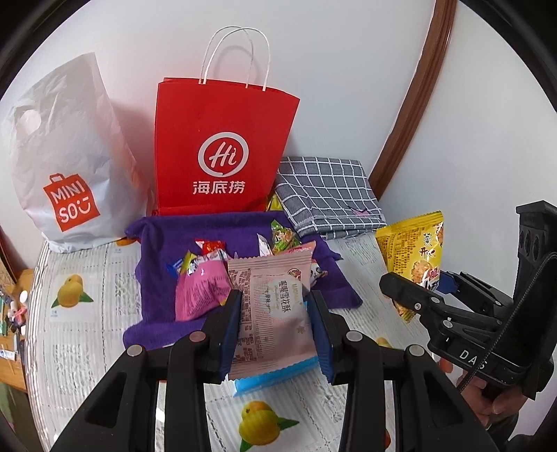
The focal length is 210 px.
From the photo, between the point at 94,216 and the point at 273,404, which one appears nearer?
the point at 273,404

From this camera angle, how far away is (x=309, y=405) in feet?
0.745

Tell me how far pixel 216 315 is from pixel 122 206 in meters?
0.309

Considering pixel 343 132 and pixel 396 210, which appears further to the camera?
pixel 396 210

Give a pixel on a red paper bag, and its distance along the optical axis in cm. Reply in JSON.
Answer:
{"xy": [219, 156], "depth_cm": 32.4}

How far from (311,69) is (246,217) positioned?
37.6cm

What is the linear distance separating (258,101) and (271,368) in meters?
0.334

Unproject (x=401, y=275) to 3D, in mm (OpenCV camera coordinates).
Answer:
(101, 27, 146)

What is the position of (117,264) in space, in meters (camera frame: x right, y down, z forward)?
(-0.269, 0.040, 0.293)

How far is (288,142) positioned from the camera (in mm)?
499

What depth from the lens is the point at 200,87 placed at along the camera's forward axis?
0.226 m

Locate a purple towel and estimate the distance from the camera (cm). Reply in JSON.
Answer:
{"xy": [164, 250], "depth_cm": 34.1}

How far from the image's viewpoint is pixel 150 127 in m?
0.327

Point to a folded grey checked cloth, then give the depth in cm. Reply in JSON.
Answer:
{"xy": [327, 195], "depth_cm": 52.3}

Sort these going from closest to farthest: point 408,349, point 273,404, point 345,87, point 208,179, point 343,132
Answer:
point 408,349 → point 273,404 → point 208,179 → point 345,87 → point 343,132

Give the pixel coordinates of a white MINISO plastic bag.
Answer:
(66, 167)

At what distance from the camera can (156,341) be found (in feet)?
0.736

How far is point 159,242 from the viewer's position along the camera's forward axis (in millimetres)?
340

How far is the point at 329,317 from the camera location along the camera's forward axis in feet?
0.300

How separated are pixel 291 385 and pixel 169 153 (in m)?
0.384

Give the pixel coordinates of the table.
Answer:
(87,348)

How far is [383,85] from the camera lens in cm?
44.2

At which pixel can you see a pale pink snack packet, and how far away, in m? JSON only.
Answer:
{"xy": [275, 306], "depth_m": 0.109}
